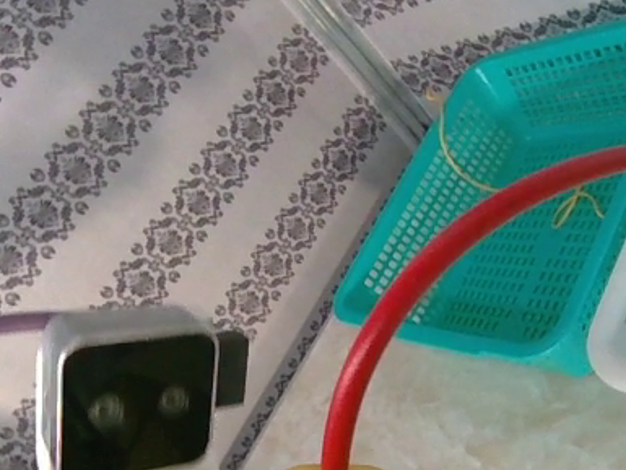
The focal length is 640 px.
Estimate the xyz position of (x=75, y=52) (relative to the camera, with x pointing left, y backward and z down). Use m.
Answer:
(0.254, -0.694, -0.195)

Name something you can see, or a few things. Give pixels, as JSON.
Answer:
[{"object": "red cable", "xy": [345, 399]}]

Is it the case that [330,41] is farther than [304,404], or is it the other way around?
[330,41]

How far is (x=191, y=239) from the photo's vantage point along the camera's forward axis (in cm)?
78.1

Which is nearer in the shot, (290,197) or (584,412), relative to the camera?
(584,412)

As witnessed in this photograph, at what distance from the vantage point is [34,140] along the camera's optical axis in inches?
26.55

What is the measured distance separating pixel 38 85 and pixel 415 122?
0.516 metres

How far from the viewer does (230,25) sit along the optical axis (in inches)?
31.40

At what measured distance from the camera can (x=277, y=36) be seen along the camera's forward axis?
838 millimetres

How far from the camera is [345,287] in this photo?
637mm

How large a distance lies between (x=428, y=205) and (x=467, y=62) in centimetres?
24.2

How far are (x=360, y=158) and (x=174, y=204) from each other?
0.291 m

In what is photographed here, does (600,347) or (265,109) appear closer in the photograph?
(600,347)

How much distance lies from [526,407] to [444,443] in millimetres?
82

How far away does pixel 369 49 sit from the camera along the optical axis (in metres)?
0.886

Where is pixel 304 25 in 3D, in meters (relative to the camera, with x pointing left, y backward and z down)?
(0.011, -0.860, -0.278)

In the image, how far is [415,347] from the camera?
0.671 meters

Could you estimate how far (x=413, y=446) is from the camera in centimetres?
59.2
